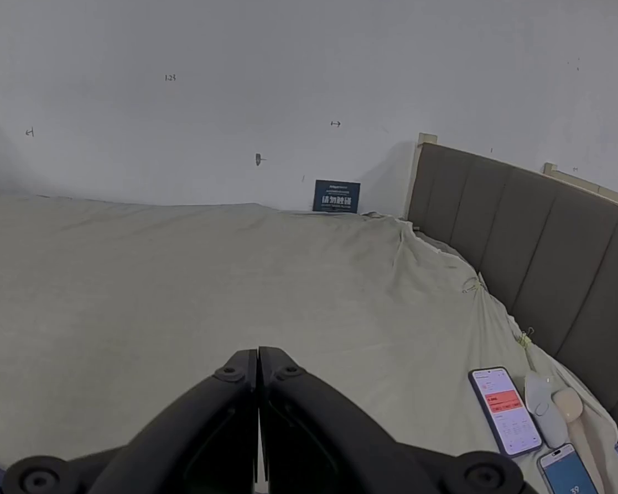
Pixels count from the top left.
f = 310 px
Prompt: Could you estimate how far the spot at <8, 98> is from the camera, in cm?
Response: 78.4 cm

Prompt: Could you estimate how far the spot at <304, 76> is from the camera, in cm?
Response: 99.3 cm

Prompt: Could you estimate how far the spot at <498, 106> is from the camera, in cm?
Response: 113.8 cm

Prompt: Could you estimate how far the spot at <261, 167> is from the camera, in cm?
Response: 110.3 cm

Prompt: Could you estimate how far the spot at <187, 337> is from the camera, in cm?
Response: 45.8 cm

